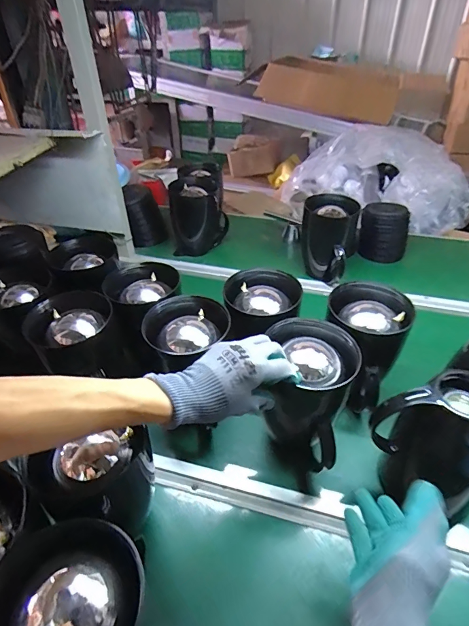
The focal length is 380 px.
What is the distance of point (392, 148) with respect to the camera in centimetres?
155.7

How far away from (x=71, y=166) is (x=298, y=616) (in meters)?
0.976

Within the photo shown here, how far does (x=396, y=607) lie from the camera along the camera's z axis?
0.918 feet

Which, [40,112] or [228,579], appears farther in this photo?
[40,112]

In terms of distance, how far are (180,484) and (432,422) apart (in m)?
0.353

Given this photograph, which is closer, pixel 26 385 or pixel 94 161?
pixel 26 385

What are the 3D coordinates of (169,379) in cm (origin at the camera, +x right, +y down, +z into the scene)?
(-7.1, 7.2, 41.6)

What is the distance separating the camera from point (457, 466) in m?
0.476

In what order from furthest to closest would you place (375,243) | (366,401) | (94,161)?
1. (375,243)
2. (94,161)
3. (366,401)

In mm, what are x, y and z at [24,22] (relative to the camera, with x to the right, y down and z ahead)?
(-569, -789, 1036)

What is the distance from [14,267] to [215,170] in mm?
619

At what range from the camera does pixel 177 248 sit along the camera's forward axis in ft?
3.575

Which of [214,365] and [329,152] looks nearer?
[214,365]

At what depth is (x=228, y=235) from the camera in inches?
44.34

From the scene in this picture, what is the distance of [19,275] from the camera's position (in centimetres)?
69.5

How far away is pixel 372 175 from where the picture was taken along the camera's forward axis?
1731 millimetres

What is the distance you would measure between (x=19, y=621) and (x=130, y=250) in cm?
87.8

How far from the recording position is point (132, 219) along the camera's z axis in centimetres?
105.8

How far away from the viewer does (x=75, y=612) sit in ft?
1.044

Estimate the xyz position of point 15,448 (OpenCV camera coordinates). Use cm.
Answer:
(-18.4, 11.4, 32.1)

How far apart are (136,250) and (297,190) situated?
972 mm

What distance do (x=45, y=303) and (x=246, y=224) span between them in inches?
28.86

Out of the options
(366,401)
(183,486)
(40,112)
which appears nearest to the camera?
(183,486)
